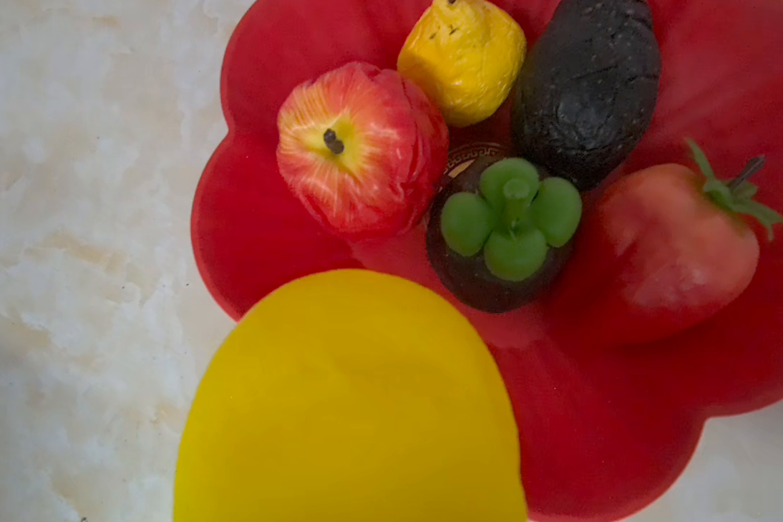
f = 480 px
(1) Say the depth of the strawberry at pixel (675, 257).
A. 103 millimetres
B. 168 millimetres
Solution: B. 168 millimetres
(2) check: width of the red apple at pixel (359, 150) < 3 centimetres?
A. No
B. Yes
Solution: A. No
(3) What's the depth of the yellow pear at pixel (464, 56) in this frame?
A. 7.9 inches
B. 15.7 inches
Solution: A. 7.9 inches
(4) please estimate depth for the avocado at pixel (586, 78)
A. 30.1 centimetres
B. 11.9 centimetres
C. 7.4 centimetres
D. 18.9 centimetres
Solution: D. 18.9 centimetres
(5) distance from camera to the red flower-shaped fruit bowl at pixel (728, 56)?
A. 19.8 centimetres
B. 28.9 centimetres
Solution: A. 19.8 centimetres
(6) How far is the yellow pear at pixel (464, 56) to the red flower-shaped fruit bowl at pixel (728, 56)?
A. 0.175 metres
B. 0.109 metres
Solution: B. 0.109 metres
